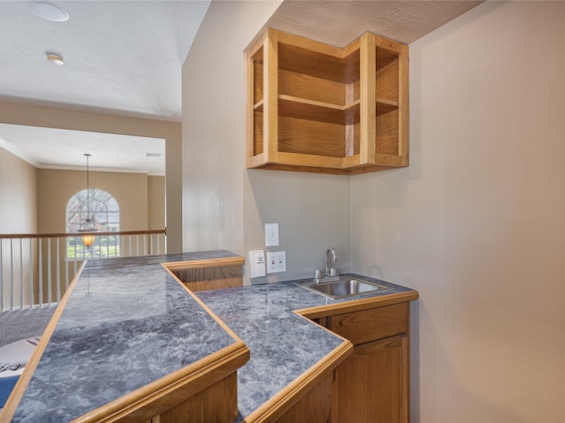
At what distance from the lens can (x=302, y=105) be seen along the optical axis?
154cm

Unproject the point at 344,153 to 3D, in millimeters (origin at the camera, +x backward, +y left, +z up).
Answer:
(-1858, -374, 349)

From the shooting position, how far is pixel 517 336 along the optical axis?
3.77ft

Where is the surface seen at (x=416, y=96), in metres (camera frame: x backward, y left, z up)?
(-1.55, -0.67, 0.58)

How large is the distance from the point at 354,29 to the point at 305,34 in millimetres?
229

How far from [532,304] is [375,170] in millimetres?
933

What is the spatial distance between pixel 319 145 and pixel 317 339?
1130 millimetres

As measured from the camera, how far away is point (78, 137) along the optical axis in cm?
463

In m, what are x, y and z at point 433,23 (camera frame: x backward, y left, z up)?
(-1.41, -0.69, 0.86)

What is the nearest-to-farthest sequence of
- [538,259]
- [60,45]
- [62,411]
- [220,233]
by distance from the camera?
[62,411]
[538,259]
[220,233]
[60,45]

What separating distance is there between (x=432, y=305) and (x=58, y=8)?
300 centimetres

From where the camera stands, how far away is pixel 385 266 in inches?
67.8

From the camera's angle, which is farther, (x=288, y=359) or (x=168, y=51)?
(x=168, y=51)

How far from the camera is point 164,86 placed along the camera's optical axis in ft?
11.5

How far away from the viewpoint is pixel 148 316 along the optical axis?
746 mm

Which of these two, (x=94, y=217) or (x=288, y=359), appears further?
(x=94, y=217)

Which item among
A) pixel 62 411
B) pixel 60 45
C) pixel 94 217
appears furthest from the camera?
pixel 94 217

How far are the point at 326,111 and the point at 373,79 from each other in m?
0.28

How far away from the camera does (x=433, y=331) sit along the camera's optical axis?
4.79ft

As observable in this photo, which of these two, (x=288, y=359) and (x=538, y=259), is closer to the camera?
(x=288, y=359)

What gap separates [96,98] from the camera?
376cm

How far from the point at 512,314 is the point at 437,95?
99 centimetres

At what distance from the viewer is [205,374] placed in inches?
19.0
